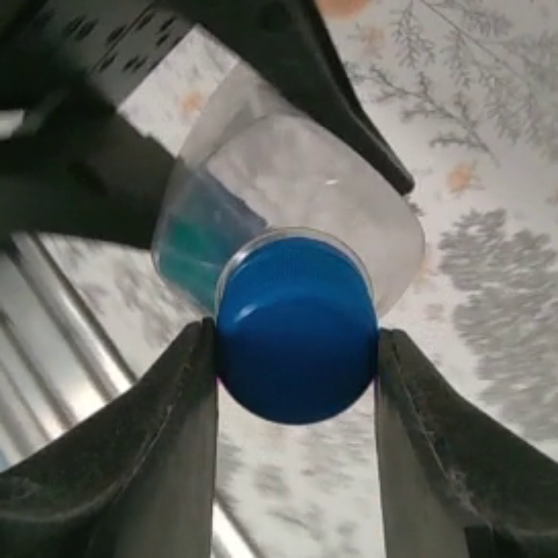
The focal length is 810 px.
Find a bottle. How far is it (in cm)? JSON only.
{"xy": [287, 240], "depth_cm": 15.1}
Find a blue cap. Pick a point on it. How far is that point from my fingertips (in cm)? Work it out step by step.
Where the fingertips would meet: at (301, 341), depth ≈ 14.9 cm
Blue cap: at (295, 317), depth ≈ 13.6 cm
Ahead = object depth − fingertip depth = 13.6 − 14.9 = -1.3 cm
Right of the fingertips ≈ -0.1 cm
Down from the fingertips ≈ -0.6 cm
Distance = √(ahead² + right² + down²) = √((-1.3)² + (-0.1)² + (-0.6)²) = 1.4 cm
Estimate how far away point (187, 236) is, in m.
0.20
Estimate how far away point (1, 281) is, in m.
0.52
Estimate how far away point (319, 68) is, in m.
0.19
